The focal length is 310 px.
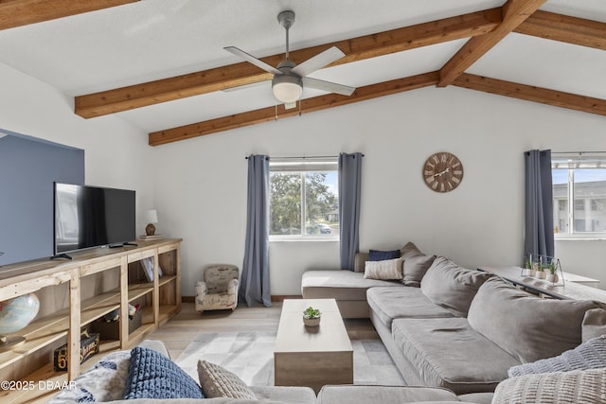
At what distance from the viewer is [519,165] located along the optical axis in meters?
4.43

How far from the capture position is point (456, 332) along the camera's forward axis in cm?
223

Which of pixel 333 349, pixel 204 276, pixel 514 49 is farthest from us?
pixel 204 276

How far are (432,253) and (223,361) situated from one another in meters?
3.20

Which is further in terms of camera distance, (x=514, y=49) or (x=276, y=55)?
(x=514, y=49)

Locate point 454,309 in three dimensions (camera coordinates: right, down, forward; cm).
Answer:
(132, 94, 268)

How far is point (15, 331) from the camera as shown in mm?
2041

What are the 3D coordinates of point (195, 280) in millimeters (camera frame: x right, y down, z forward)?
(-1589, 1162, 4531)

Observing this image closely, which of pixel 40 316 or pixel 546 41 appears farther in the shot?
pixel 546 41

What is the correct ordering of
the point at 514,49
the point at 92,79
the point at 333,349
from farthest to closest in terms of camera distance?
the point at 514,49
the point at 92,79
the point at 333,349

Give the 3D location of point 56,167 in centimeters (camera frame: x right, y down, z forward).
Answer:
(-244, -34, 304)

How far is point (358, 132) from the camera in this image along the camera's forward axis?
4.52 m

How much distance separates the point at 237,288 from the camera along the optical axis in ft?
13.3

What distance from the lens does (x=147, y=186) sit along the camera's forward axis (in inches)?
173

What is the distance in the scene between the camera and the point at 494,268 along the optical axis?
3.98m

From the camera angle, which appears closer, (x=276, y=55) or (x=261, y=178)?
(x=276, y=55)

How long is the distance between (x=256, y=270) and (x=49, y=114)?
287cm

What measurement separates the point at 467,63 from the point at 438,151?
49.3 inches

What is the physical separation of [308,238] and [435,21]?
305cm

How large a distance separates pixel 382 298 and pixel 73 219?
2.92 m

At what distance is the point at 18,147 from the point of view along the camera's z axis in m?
2.99

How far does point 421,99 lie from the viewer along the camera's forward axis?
451 cm

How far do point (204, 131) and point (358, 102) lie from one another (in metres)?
2.28
